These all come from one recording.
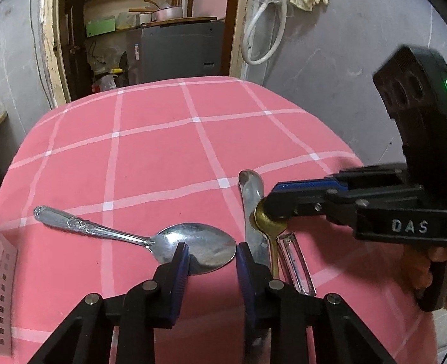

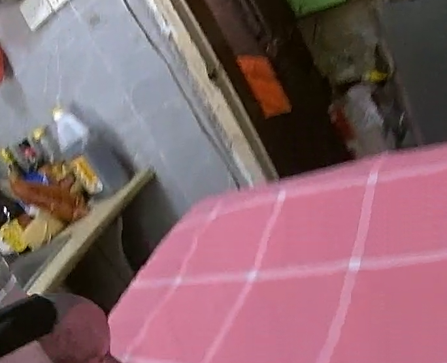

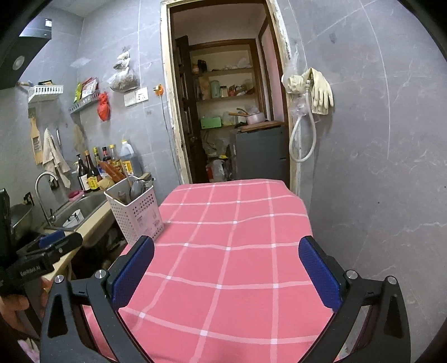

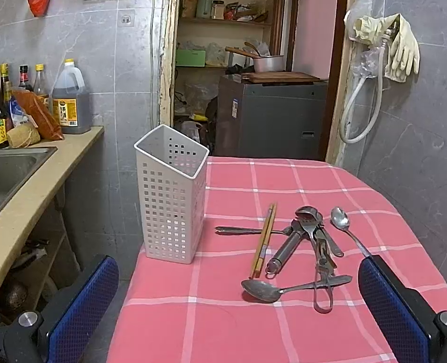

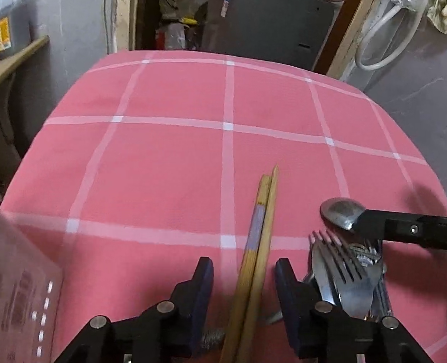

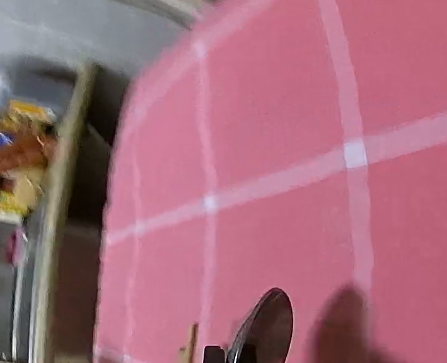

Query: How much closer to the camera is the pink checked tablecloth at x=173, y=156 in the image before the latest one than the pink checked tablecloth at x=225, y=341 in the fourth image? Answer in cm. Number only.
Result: 9.9
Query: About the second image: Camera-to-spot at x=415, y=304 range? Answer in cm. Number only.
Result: 22.7
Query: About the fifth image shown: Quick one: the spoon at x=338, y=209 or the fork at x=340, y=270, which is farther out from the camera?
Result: spoon
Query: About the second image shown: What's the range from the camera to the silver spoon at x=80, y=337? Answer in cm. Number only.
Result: 17.3
